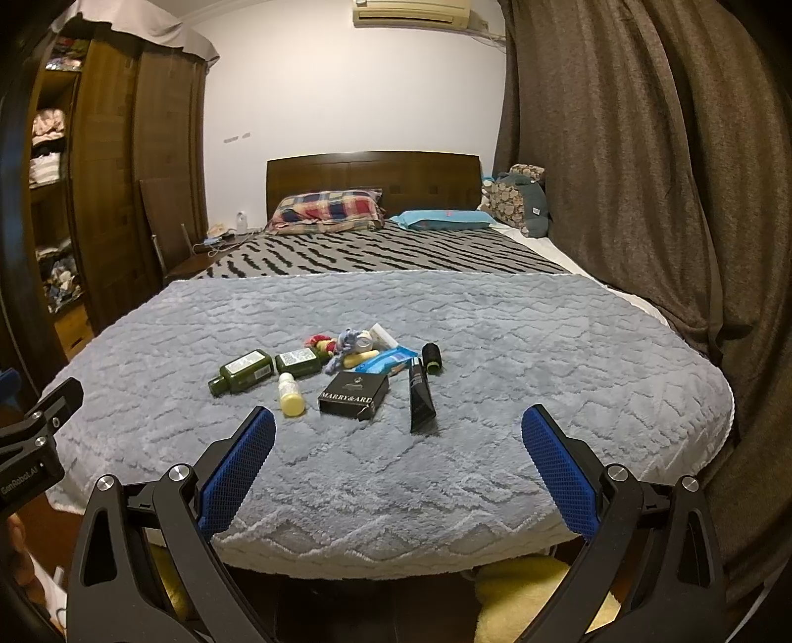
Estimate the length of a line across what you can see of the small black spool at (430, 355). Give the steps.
Physical size ≈ 4.9 cm
Endpoints: (428, 342), (434, 374)
Apparent size = √((434 − 428)² + (374 − 342)²) = 33 px
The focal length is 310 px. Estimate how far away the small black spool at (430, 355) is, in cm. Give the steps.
Depth = focal length × physical size / apparent size = 310 × 4.9 / 33 = 46.0 cm
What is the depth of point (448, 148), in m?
1.82
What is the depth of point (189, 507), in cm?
5.6
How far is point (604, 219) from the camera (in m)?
0.91
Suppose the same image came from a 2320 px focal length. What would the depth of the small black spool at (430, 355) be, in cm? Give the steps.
Depth = focal length × physical size / apparent size = 2320 × 4.9 / 33 = 344.5 cm
